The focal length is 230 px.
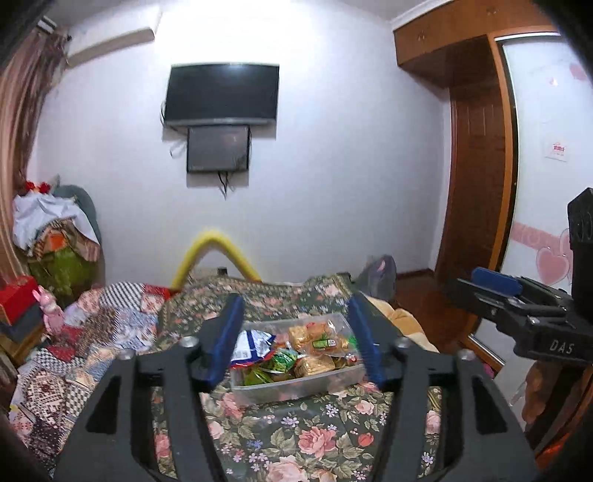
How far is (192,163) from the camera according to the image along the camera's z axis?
1228 mm

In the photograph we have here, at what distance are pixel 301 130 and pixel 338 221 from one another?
0.721m

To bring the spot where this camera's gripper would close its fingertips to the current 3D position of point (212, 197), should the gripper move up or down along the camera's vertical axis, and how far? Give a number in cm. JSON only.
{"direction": "up", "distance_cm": 31.5}

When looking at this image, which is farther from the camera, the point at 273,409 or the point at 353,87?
the point at 353,87

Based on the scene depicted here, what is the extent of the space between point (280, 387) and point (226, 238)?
1303 millimetres

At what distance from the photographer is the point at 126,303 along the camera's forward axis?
0.746 m

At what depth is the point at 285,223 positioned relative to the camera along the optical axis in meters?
1.594

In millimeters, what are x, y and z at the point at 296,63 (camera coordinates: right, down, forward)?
(-5, -1250, 1255)

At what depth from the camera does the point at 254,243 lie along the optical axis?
157.1 centimetres

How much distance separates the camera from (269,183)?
1.481m

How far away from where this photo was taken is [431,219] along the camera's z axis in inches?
79.32

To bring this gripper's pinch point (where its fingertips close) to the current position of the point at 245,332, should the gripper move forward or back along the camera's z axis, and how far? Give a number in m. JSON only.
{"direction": "forward", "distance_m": 0.255}

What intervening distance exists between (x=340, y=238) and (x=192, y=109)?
55.58 inches

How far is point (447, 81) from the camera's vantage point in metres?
1.426

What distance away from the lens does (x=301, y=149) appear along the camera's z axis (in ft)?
4.824

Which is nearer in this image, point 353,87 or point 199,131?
point 199,131

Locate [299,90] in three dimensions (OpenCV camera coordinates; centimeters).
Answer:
(1.5, -103.2, 133.3)

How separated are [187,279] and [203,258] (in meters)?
0.199

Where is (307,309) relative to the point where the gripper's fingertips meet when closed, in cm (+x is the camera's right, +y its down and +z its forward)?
(3.1, 18.0, 55.5)

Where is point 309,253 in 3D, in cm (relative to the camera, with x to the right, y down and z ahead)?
(8.9, 10.2, 172.0)

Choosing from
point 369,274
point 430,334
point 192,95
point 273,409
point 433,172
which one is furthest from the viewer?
point 433,172

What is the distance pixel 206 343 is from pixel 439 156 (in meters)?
2.428

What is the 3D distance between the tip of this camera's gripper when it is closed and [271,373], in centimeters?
30.2

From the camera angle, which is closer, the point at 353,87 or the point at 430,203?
the point at 353,87

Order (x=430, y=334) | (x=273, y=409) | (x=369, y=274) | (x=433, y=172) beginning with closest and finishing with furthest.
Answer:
(x=273, y=409)
(x=430, y=334)
(x=369, y=274)
(x=433, y=172)

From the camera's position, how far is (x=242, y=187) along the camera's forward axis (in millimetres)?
1438

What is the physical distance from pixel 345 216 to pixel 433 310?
1.097 metres
